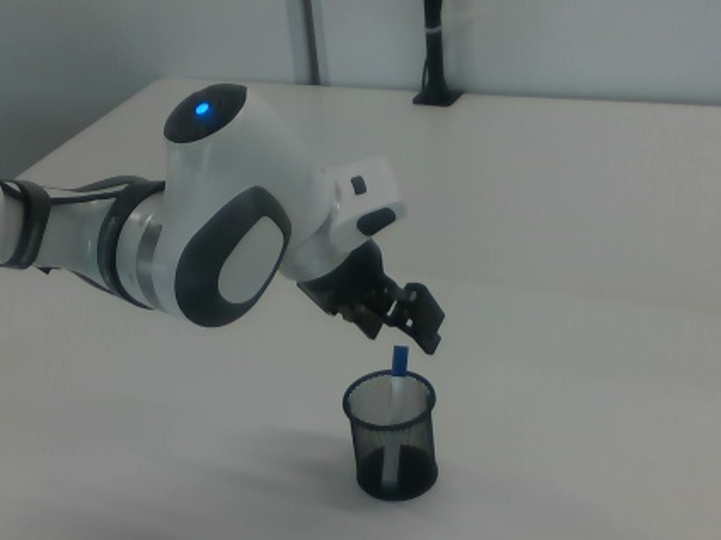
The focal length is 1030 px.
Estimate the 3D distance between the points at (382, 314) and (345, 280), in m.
0.070
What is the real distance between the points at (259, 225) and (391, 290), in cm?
19.3
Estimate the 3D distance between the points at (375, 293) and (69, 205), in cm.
28.0
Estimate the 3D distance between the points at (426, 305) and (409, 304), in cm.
2.5
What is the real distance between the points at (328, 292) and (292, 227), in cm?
9.6
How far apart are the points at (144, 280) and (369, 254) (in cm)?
21.4
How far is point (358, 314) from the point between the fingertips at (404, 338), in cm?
5.1
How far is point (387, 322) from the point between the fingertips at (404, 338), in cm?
7.8
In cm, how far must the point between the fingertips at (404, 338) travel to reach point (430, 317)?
7.9
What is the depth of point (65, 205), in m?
0.797
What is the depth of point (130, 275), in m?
0.791
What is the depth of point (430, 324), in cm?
93.9
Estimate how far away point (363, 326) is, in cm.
102.3
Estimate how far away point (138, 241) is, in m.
0.781
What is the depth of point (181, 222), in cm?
75.6
